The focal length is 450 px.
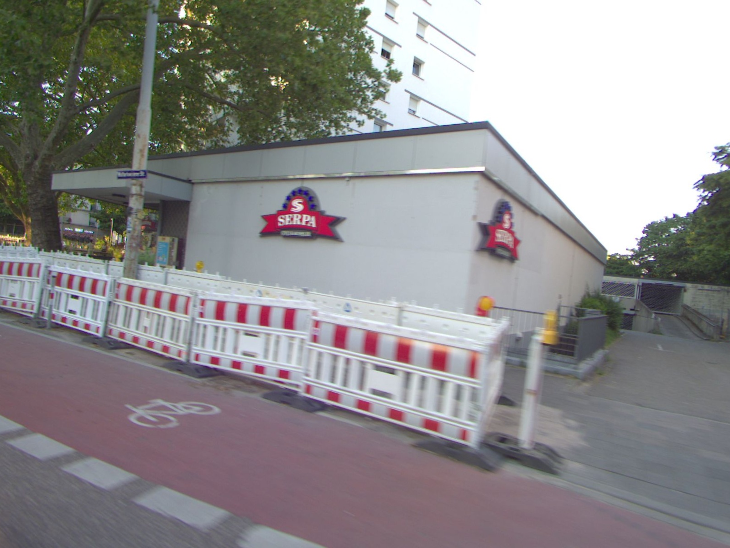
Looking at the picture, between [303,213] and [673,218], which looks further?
[673,218]

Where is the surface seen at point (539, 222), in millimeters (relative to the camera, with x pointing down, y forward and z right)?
(-1408, 12829, 4963)

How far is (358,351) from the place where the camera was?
4.95 m

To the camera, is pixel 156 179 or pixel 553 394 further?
pixel 156 179

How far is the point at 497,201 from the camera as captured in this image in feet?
31.7

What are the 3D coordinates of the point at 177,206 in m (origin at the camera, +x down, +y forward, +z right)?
(-2.01, 14.12, -5.84)

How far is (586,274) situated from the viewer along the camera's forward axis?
21393mm

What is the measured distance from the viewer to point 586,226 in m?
19.0

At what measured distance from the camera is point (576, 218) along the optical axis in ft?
56.1

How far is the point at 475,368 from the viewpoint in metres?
4.24

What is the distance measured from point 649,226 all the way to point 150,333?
236ft

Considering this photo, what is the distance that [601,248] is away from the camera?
24093 millimetres

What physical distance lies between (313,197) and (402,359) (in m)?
6.99

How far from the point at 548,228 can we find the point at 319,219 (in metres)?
7.41

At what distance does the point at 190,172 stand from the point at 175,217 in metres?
1.47

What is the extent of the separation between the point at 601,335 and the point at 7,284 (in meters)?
13.4

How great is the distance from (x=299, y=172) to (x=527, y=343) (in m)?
7.82

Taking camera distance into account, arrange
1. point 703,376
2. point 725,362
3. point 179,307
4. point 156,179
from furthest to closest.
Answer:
1. point 725,362
2. point 156,179
3. point 703,376
4. point 179,307

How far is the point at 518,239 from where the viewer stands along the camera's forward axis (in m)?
11.1

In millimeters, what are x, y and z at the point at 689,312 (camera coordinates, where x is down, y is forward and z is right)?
(2826, 34344, 24929)

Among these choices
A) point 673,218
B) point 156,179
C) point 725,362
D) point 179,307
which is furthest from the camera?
point 673,218

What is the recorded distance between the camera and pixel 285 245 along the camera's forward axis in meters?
11.5
